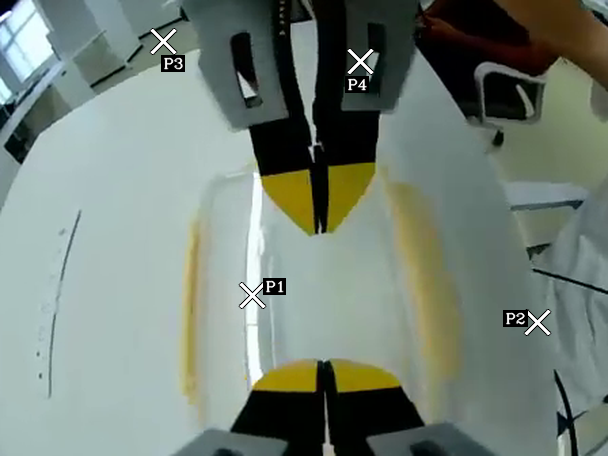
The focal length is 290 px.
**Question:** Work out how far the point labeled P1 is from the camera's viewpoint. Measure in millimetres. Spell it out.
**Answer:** two hundred thirty-five millimetres

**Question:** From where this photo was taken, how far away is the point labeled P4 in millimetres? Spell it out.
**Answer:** eighty-seven millimetres

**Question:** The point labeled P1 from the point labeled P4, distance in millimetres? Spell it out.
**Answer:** one hundred ninety-eight millimetres

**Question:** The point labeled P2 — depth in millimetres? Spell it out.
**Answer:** one hundred sixty-seven millimetres

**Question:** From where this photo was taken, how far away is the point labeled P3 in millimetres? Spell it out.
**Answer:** two thousand nine hundred seventy-nine millimetres

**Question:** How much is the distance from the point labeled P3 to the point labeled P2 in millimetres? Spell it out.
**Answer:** four thousand four hundred eighteen millimetres

